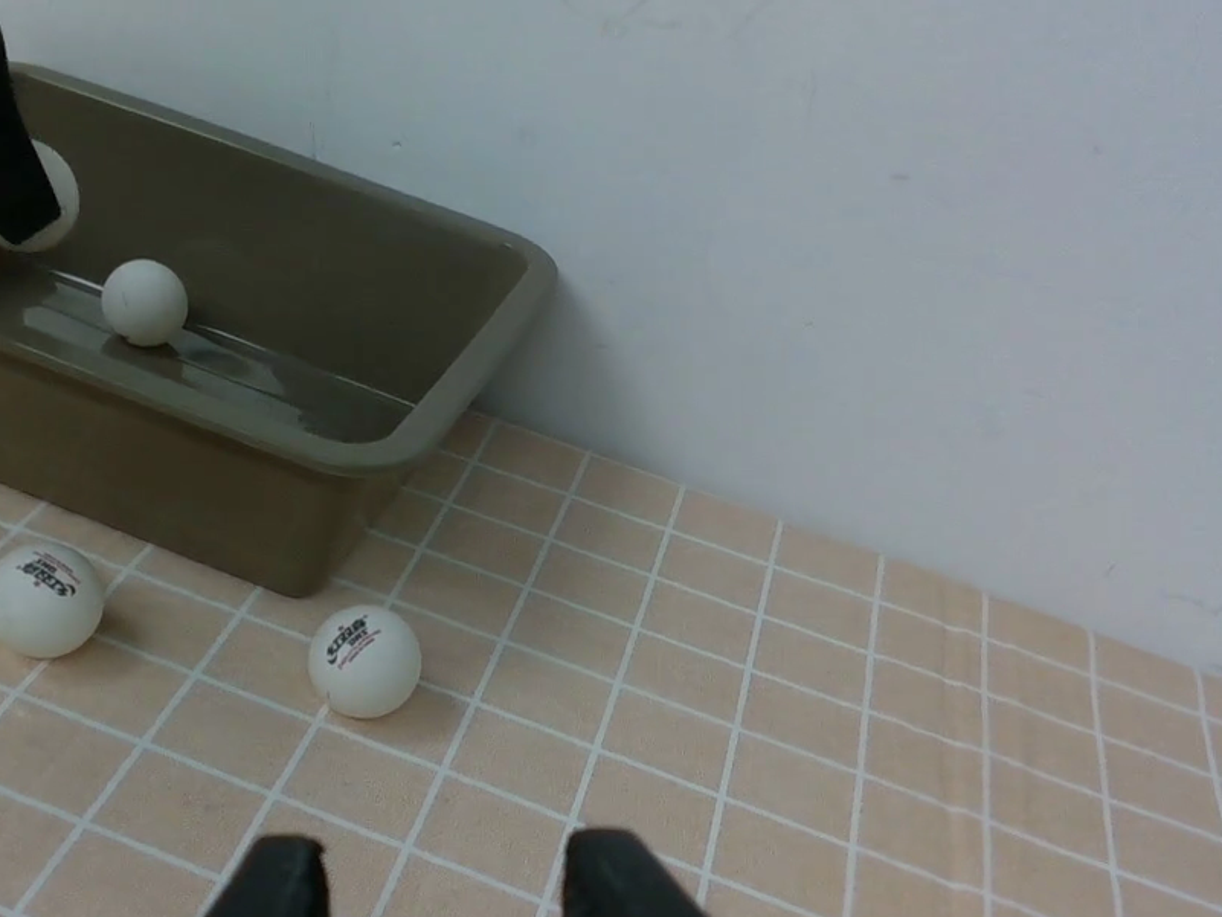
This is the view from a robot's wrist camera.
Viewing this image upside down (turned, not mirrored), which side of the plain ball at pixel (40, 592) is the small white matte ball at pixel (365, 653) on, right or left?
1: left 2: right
1
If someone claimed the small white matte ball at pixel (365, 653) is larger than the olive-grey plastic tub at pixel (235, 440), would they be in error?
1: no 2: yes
2
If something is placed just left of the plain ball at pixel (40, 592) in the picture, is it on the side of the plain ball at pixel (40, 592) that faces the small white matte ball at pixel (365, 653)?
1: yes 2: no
2
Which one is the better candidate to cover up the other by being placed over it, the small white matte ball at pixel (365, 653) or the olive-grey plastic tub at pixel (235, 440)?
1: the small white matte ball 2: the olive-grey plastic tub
2
